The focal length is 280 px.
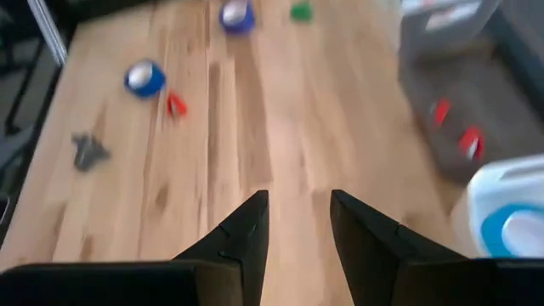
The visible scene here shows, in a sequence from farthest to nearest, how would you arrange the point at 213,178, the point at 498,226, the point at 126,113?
the point at 126,113, the point at 213,178, the point at 498,226

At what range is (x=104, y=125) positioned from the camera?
1.468 feet

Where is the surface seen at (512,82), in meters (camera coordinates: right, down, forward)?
(0.286, -0.086, 0.327)

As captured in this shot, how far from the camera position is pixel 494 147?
0.30m

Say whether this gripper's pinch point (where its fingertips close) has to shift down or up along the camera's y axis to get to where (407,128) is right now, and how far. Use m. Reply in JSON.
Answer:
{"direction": "up", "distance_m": 0.048}

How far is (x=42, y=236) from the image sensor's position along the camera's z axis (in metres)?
0.38

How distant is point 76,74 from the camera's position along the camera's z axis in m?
0.53

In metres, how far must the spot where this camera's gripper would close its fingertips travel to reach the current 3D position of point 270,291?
0.22

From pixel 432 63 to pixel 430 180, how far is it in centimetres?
16.9

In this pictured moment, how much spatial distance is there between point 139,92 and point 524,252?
518 millimetres

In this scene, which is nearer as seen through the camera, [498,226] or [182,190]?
[498,226]

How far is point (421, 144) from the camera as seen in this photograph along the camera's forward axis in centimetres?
32.0

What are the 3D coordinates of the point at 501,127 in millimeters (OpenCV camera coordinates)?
(255, -29, 307)

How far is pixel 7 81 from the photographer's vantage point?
0.54 meters

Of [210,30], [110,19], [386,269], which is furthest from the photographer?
[110,19]

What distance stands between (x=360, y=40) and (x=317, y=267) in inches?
12.81

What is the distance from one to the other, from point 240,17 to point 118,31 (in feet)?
0.94

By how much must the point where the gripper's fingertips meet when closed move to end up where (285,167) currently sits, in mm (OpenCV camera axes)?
(1, -1, 236)

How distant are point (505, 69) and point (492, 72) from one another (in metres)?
0.01

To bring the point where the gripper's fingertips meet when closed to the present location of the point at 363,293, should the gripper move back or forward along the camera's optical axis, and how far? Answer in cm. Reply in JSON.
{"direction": "back", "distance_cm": 3.4}

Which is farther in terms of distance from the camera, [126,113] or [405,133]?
[126,113]

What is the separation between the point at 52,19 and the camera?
55.8 centimetres

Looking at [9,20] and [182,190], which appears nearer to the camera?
[182,190]

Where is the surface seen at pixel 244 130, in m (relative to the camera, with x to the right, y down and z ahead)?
(-0.045, -0.032, 0.383)

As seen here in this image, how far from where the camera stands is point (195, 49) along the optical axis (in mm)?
481

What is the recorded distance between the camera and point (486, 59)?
348 mm

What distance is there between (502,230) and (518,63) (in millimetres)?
209
